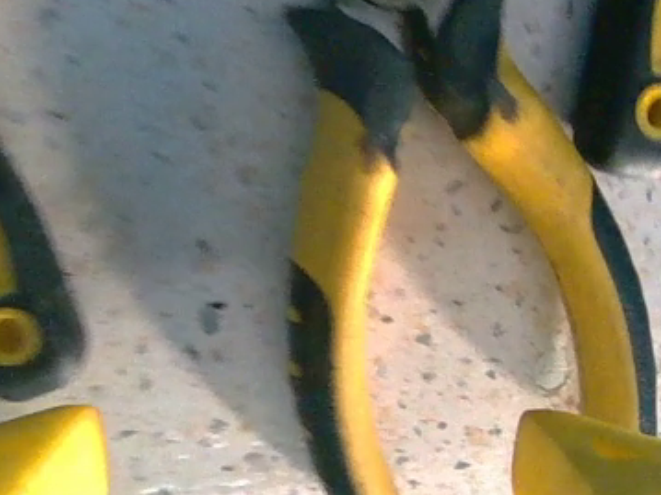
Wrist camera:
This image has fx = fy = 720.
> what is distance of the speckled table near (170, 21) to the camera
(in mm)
108 millimetres
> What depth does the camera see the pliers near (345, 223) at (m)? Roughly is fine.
0.11 metres
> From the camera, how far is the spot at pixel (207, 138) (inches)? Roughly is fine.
4 inches
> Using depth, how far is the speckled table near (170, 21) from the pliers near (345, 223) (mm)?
41 millimetres
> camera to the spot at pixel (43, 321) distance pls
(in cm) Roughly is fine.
10 centimetres
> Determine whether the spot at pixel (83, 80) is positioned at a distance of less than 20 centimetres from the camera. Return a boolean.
true
